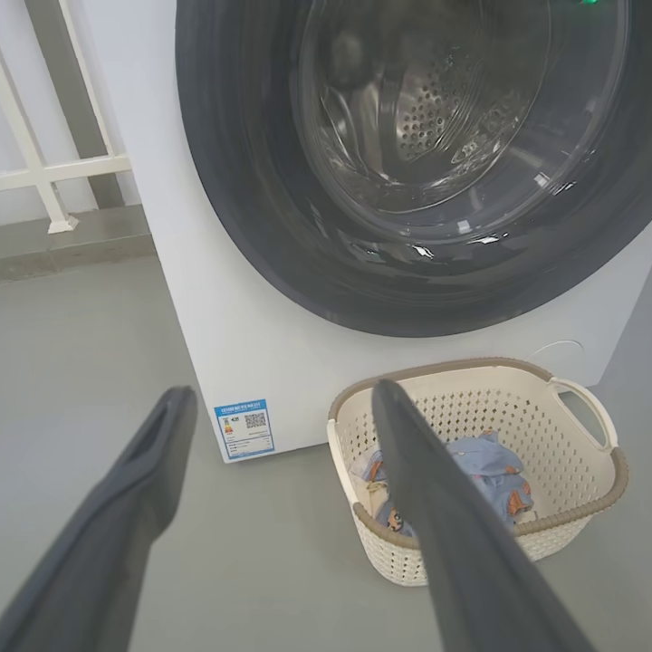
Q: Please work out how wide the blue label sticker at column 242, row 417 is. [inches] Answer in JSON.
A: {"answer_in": 2.5}
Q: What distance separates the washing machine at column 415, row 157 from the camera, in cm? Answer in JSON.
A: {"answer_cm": 47.7}
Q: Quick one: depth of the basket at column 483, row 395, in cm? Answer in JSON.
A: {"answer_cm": 60.0}
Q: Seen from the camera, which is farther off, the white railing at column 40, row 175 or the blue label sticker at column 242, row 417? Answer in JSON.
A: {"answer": "white railing"}
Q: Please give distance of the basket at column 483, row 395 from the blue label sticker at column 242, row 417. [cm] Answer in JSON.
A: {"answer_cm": 32.2}
